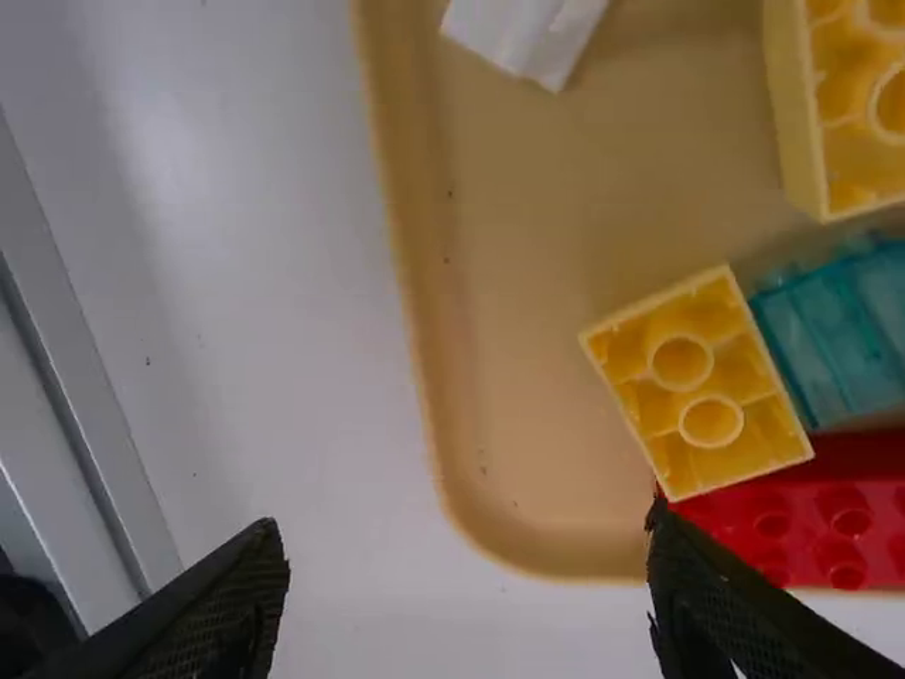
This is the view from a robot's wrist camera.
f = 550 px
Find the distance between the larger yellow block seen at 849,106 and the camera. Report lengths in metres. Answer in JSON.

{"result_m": 0.09}

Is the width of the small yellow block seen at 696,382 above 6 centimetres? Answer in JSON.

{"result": false}

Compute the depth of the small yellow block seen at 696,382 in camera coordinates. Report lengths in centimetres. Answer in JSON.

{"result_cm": 12}

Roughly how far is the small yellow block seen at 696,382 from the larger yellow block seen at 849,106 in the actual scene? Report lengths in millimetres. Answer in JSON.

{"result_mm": 56}

